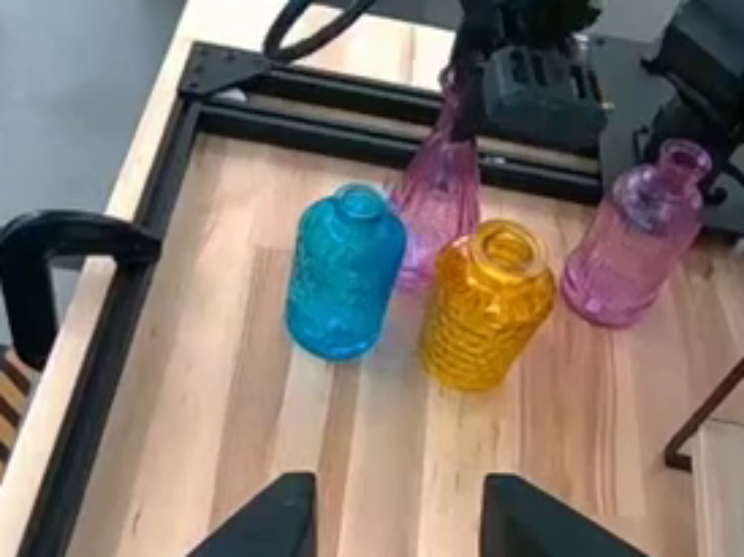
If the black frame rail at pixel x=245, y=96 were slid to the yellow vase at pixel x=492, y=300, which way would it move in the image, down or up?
down

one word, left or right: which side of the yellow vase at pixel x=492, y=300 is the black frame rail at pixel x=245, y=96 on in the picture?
left

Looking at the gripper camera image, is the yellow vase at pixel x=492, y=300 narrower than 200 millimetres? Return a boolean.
true

